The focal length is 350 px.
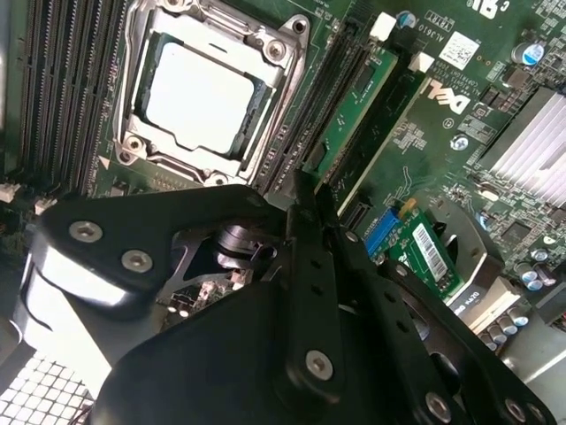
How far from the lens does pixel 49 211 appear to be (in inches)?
2.93

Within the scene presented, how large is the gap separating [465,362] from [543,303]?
14.7cm

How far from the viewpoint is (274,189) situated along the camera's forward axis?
187 millimetres

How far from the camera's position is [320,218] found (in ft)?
0.45

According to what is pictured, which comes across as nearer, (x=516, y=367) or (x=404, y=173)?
(x=404, y=173)

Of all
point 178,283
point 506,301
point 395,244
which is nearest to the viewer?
point 178,283

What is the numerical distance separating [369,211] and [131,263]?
5.66 inches

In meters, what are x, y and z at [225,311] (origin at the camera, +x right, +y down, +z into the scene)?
(-0.012, 0.022, 0.077)

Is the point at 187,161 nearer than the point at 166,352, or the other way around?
the point at 166,352

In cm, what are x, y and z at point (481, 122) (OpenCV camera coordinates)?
(9.5, -4.1, 16.5)

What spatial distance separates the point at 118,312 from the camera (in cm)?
7.1

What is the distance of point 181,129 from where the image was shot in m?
0.17

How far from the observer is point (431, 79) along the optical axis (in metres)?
0.16

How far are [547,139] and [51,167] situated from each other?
249 millimetres

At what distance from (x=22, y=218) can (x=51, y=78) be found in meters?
0.10

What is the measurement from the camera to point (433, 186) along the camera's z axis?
0.600 ft

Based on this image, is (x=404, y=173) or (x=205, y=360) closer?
(x=205, y=360)

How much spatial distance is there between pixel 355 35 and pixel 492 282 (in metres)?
0.11

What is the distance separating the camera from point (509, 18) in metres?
0.14

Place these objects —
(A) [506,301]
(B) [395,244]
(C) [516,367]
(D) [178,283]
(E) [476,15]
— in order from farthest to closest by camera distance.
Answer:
(C) [516,367] → (A) [506,301] → (B) [395,244] → (E) [476,15] → (D) [178,283]

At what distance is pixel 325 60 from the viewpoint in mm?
155

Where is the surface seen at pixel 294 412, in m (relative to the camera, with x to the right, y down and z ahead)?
(0.002, 0.036, 0.062)

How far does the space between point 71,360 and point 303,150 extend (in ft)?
0.43
